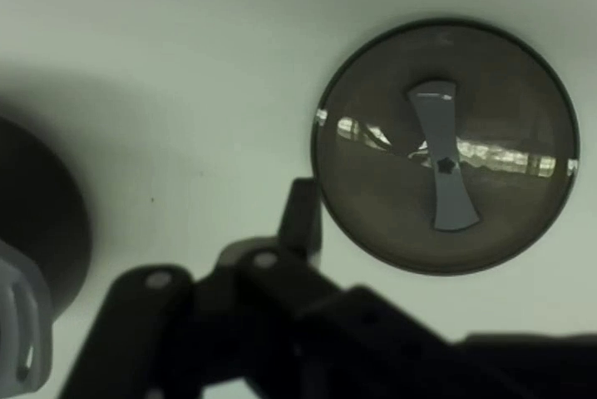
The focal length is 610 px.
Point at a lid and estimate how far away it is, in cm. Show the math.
Location: (447, 132)
Endpoints: (402, 26), (488, 266)
Size in pixels = sqrt((488 - 402)**2 + (266 - 26)**2) = 255 px
Physical size ~ 11.3 cm
Depth = focal length * physical size / size in pixels = 610 * 11.3 / 255 = 27.0 cm
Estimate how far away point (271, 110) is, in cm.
26.5
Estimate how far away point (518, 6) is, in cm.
24.8
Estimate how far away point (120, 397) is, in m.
0.08
